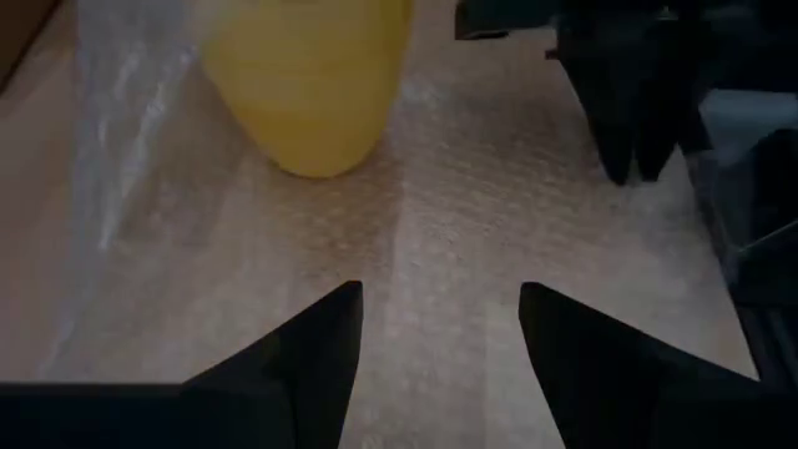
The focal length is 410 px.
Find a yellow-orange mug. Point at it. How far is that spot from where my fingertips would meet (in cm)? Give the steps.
Where the fingertips would meet: pixel (439, 298), depth ≈ 11.0 cm
Yellow-orange mug: pixel (312, 75), depth ≈ 14.8 cm
Forward = object depth − fingertip depth = 14.8 − 11.0 = 3.8 cm
Right of the fingertips ≈ -4.3 cm
Down from the fingertips ≈ -7.5 cm
Total distance = √(forward² + right² + down²) = √(3.8² + (-4.3)² + (-7.5)²) = 9.4 cm
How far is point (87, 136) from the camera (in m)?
0.216
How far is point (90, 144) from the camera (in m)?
0.214
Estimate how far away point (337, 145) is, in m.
0.187
